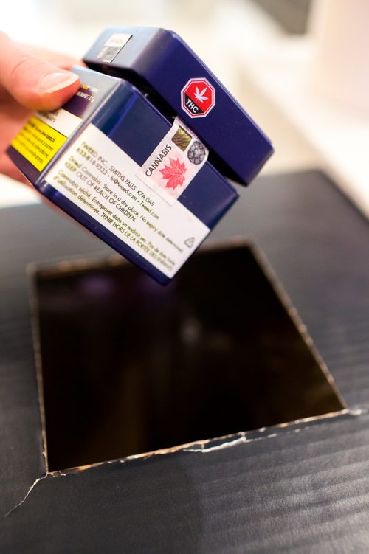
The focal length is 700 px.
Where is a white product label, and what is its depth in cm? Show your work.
Pixel: (126, 202)
Edge pixels: (66, 152), (188, 255)
Apparent span = sqrt((188 - 66)^2 + (255 - 152)^2) = 160 px
Actual span ≈ 5.4 cm
Distance = focal length * actual span / apparent span = 700 * 5.4 / 160 = 23.6 cm
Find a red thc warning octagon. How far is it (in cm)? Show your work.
Pixel: (198, 97)
Edge pixels: (195, 116), (200, 79)
Apparent span = sqrt((200 - 195)^2 + (116 - 79)^2) = 37 px
Actual span ≈ 1.3 cm
Distance = focal length * actual span / apparent span = 700 * 1.3 / 37 = 24.6 cm
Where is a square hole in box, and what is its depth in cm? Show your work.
Pixel: (169, 357)
Edge pixels: (40, 361), (311, 350)
Apparent span = sqrt((311 - 40)^2 + (361 - 350)^2) = 271 px
Actual span ≈ 11.8 cm
Distance = focal length * actual span / apparent span = 700 * 11.8 / 271 = 30.5 cm
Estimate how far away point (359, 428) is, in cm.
26.5
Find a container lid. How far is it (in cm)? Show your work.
Pixel: (185, 94)
Edge pixels: (107, 28), (263, 162)
Apparent span = sqrt((263 - 107)^2 + (162 - 28)^2) = 206 px
Actual span ≈ 6.9 cm
Distance = focal length * actual span / apparent span = 700 * 6.9 / 206 = 23.4 cm
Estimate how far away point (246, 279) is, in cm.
34.0
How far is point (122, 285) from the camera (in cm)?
33.9
